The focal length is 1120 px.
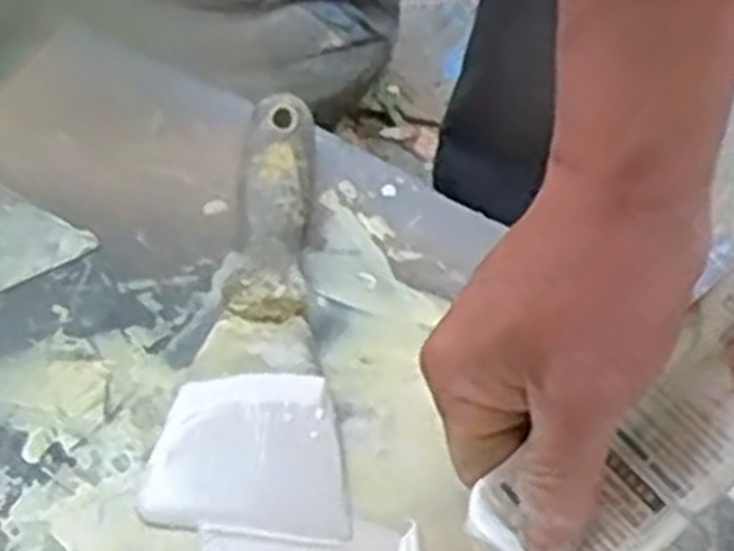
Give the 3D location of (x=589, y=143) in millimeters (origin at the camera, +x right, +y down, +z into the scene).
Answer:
(64, -38, 340)

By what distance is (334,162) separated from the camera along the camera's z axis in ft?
1.660

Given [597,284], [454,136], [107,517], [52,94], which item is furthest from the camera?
[454,136]

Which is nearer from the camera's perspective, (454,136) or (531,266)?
(531,266)

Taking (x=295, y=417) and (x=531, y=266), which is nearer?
(x=531, y=266)

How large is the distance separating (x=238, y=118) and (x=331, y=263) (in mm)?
84

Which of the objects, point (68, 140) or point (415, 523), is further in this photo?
point (68, 140)

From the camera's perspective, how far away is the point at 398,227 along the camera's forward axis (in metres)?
0.498

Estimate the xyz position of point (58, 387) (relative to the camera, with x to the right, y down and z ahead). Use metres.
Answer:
(-0.119, 0.043, 0.420)

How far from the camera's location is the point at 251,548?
395 mm

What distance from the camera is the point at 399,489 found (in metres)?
0.422

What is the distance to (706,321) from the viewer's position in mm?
358

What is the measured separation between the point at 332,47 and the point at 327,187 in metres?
0.380

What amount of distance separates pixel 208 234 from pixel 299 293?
0.182ft

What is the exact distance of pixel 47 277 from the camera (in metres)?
0.447

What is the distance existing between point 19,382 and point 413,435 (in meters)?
0.154

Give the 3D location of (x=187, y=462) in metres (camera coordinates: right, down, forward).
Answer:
(-0.067, 0.070, 0.409)

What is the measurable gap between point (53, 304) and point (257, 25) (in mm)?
441

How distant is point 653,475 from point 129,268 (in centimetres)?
22.2

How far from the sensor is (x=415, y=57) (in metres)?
1.075

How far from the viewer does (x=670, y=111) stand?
331 millimetres

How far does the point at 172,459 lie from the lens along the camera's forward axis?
40.8cm

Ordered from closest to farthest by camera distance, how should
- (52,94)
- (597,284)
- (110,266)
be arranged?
1. (597,284)
2. (110,266)
3. (52,94)
